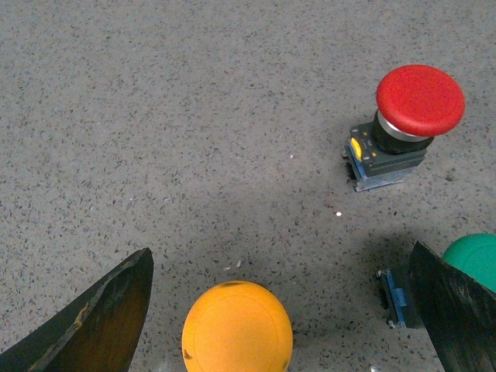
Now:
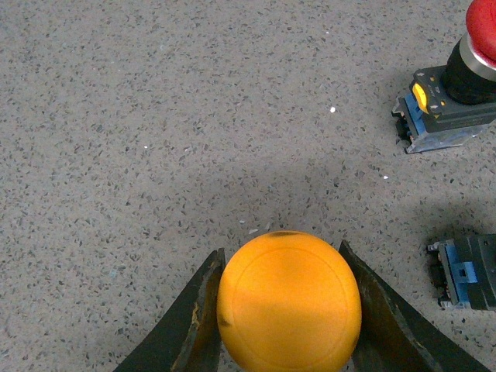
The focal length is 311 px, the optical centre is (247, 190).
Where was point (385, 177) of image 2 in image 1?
[338, 213]
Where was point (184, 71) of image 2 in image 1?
[161, 128]
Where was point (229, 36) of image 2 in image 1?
[200, 95]
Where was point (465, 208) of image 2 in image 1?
[407, 236]
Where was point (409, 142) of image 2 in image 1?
[357, 183]
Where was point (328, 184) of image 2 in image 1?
[289, 223]
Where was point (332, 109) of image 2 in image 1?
[291, 156]
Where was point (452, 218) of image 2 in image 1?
[396, 247]
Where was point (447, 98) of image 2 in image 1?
[378, 149]
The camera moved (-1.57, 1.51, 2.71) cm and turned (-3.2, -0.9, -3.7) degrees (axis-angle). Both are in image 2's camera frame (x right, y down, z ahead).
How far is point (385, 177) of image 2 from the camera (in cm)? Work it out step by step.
In image 1: (338, 213)
Lens distortion: small
Without the rotation = (338, 213) rotated by (3.2, 0.9, 3.7) degrees = (342, 202)
Disparity in x = 342 - 385 = -43 px
Pixels from centre = 342 - 247 = 95 px
Depth = (focal length × move right - pixels from centre × move ahead) / disparity = (311 × (-1.57) - 95 × 2.71) / (-43) = (-488.27 - 257.45) / (-43) = -745.72 / (-43) = 17.3 cm
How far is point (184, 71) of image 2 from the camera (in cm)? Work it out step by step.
In image 1: (161, 128)
Lens distortion: small
Without the rotation = (161, 128) rotated by (3.2, 0.9, 3.7) degrees = (170, 105)
Disparity in y = 105 - 71 = 34 px
Pixels from centre = 105 - 190 = -85 px
Depth = (focal length × move down - pixels from centre × move ahead) / disparity = (311 × 1.51 - (-85) × 2.71) / 34 = (469.61 - (-230.35)) / 34 = 699.96 / 34 = 20.6 cm
